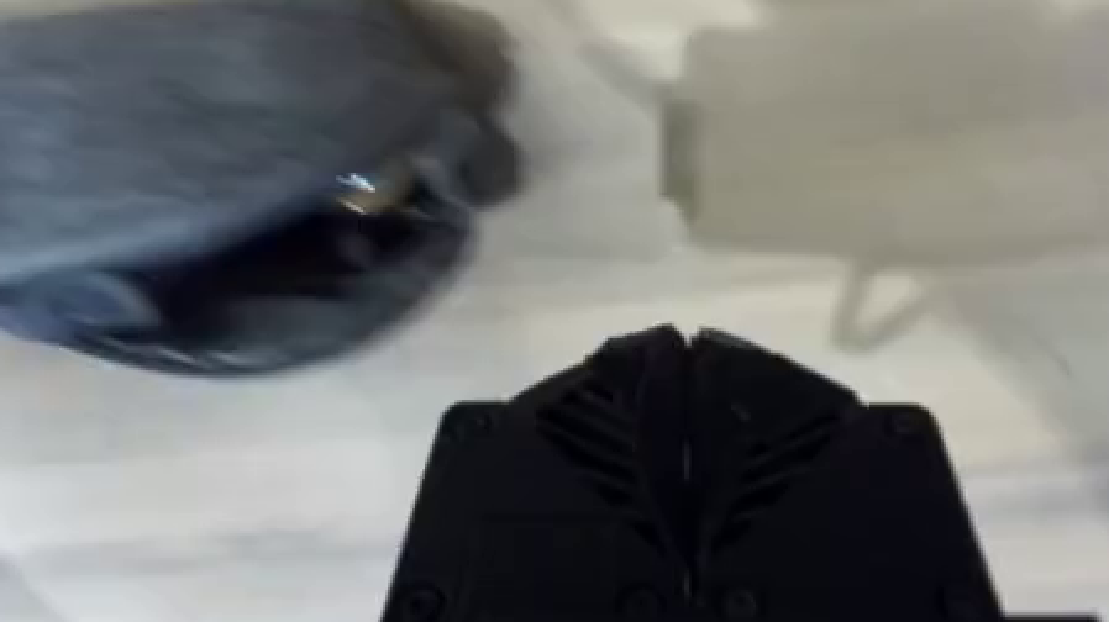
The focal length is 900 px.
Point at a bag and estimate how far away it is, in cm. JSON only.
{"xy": [191, 174], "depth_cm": 20.4}
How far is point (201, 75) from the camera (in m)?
0.218
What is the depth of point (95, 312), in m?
0.209
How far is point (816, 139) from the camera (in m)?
0.263
